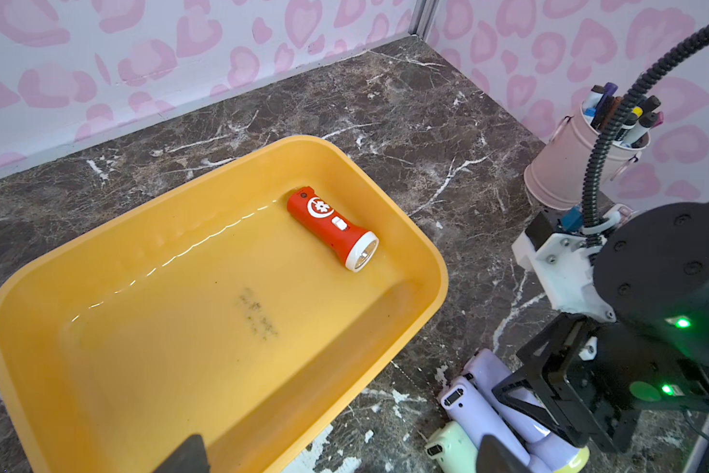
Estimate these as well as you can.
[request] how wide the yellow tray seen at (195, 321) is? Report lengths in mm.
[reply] Approximately 250 millimeters
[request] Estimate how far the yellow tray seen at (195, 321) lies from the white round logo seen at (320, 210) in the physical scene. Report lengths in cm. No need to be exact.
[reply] Approximately 17 centimeters
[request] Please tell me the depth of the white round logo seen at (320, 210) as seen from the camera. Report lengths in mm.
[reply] Approximately 379 millimeters
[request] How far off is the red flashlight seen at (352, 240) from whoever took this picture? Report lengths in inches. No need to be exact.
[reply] Approximately 14 inches
